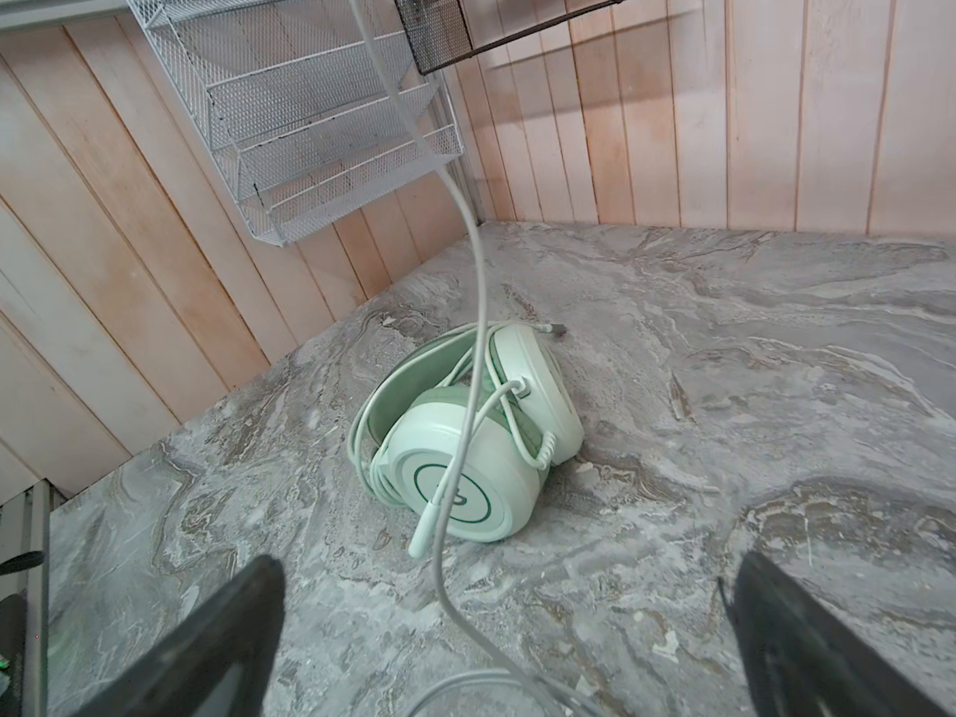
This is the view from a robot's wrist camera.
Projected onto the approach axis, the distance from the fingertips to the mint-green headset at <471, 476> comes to 13.4 centimeters.
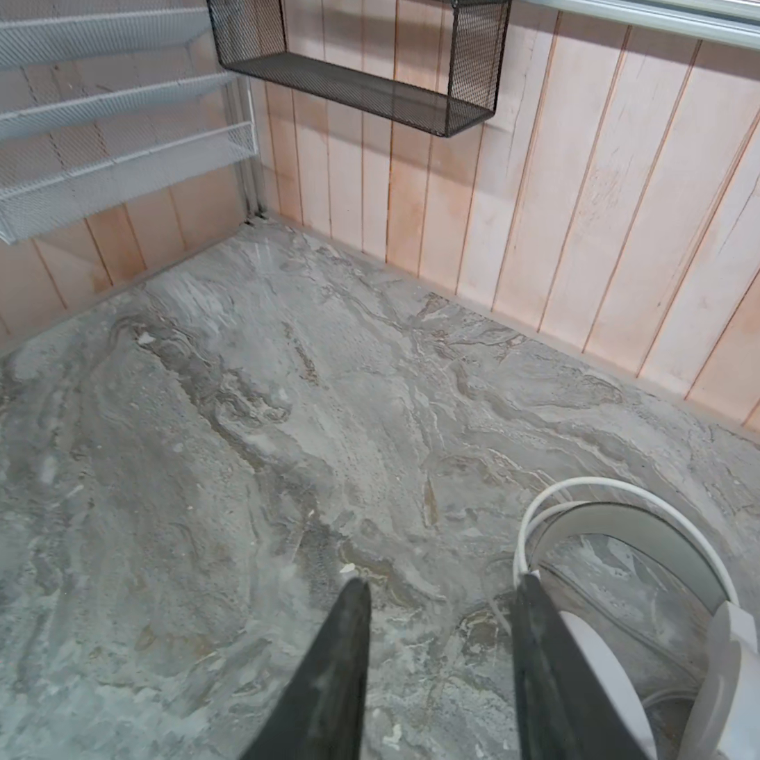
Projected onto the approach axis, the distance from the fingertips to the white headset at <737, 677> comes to 10.4 centimeters.
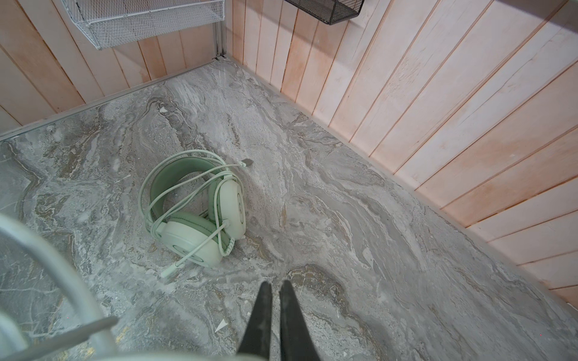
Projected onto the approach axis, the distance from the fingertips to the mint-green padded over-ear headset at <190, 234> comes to 15.6 centimeters.
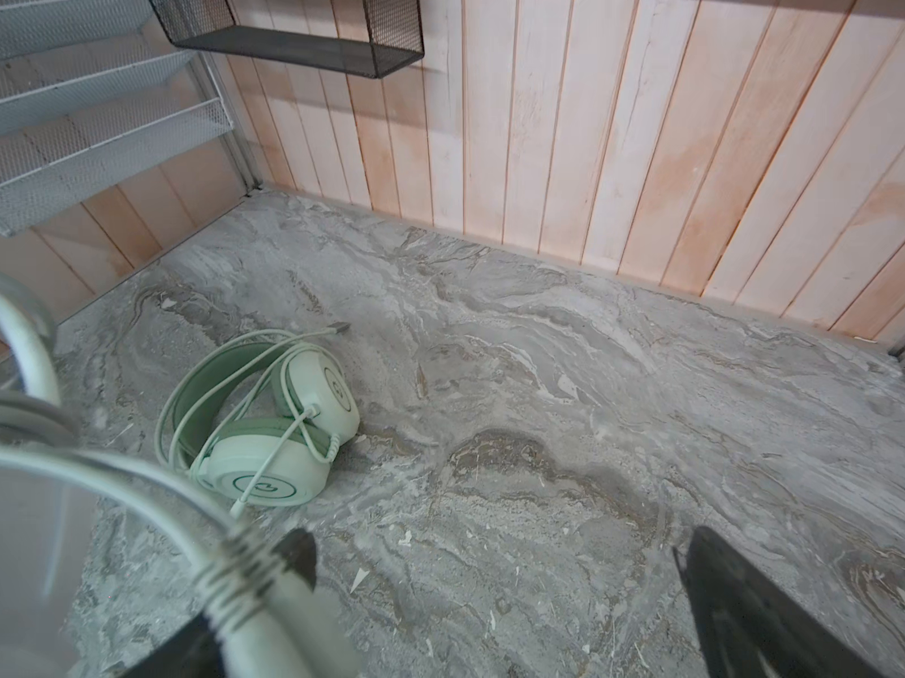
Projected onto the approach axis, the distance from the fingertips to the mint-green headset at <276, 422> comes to 20.5 centimeters.
